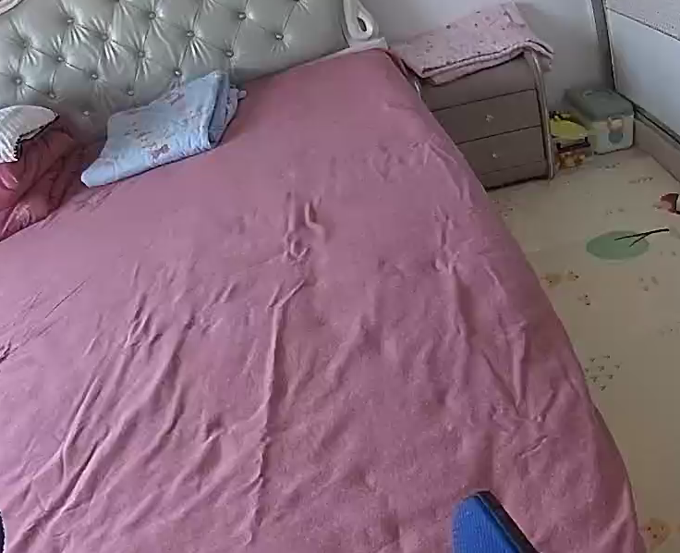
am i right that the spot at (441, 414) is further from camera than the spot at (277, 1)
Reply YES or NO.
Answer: NO
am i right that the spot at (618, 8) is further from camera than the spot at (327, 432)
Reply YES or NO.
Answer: YES
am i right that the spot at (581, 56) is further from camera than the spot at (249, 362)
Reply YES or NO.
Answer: YES
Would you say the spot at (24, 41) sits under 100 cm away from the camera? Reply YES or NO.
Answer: NO
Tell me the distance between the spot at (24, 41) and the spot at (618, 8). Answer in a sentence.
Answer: In the real scene, the spot at (24, 41) and the spot at (618, 8) are separated by 213 cm, point to point.
